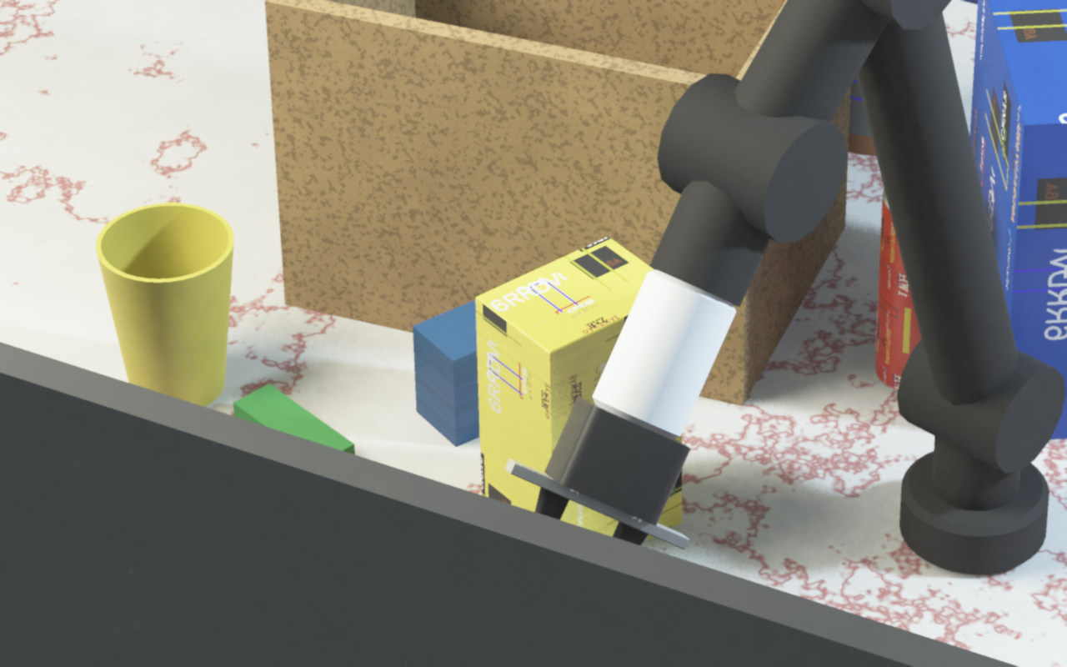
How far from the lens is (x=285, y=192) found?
2.393 meters

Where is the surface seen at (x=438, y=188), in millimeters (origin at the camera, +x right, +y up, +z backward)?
(-57, 87, -2347)

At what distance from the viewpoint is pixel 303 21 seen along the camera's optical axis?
2313 millimetres

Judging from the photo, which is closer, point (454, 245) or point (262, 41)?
point (454, 245)

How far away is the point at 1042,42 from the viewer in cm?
225.6

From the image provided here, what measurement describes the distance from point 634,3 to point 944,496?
0.411 metres

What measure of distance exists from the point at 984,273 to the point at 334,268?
0.482 meters

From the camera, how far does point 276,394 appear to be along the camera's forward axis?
2.340m

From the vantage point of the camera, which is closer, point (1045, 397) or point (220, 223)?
point (1045, 397)

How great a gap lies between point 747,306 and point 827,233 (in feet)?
0.536

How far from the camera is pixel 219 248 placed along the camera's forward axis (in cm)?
234.5

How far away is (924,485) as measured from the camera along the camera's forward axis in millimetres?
2235

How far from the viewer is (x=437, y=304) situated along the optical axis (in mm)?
2399

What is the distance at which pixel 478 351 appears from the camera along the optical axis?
2.187m

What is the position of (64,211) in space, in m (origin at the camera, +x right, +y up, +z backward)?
(-0.301, 0.078, -2.532)

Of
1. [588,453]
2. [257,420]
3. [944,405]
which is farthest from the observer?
[257,420]

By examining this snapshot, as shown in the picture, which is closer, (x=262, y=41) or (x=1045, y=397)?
(x=1045, y=397)

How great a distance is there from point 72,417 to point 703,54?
73.3 centimetres

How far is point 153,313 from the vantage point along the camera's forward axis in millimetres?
2303

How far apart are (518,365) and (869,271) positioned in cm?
38.1

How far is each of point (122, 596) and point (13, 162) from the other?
0.751m

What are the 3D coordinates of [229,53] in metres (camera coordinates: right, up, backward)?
(-0.207, 0.190, -2.681)

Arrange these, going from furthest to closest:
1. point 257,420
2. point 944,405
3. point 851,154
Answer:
point 851,154
point 257,420
point 944,405
